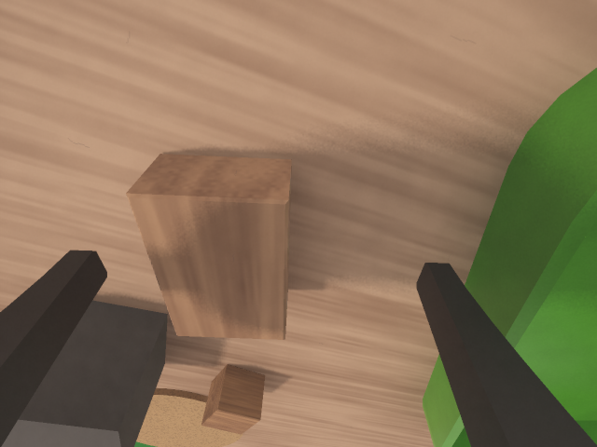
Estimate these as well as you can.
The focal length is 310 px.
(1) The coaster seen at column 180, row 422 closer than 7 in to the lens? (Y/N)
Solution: N
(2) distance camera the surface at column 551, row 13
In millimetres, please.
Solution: 73 mm
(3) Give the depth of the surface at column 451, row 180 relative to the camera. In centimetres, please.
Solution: 10.1 cm
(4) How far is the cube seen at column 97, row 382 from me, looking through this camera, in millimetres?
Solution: 118 mm
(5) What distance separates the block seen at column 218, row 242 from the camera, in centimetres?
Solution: 8.6 cm
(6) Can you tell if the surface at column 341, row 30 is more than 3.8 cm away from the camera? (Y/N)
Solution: Y
